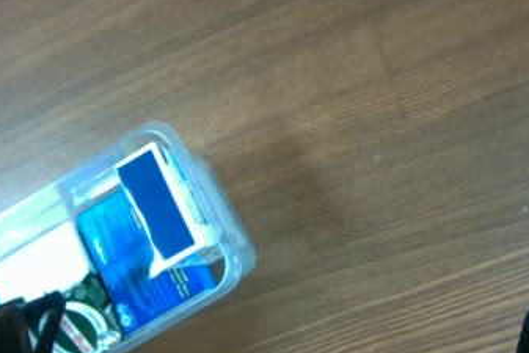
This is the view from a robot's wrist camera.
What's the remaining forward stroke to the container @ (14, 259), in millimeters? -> Close to 281 mm.
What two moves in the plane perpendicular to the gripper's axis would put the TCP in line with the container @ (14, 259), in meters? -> The gripper should go 0.235 m left and 0.197 m down.
